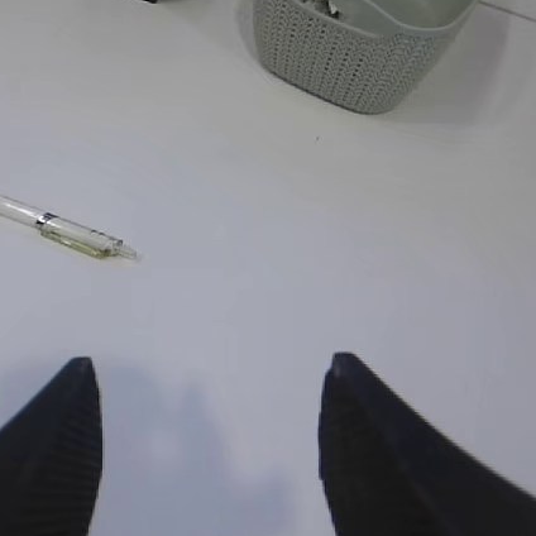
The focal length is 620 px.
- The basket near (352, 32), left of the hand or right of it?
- right
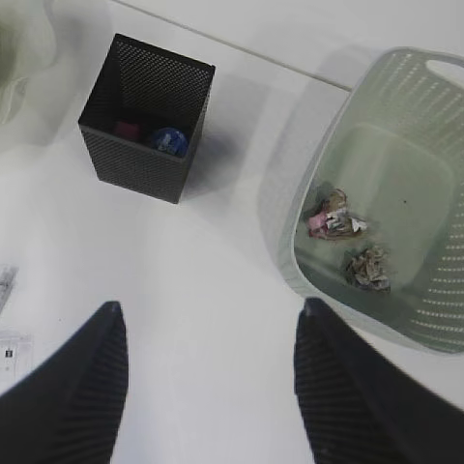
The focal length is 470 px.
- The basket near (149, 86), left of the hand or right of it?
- left
